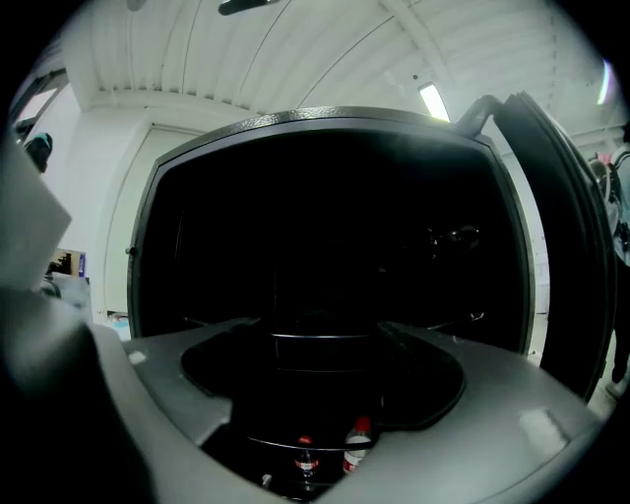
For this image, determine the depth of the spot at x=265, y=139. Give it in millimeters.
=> approximately 88 millimeters
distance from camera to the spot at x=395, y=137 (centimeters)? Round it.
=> approximately 8 centimeters
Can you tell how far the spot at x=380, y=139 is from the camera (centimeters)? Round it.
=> approximately 9 centimeters
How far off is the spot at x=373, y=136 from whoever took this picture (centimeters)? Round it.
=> approximately 8 centimeters
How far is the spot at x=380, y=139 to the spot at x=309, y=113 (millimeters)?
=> approximately 55 millimeters
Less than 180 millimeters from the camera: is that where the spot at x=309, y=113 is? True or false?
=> true
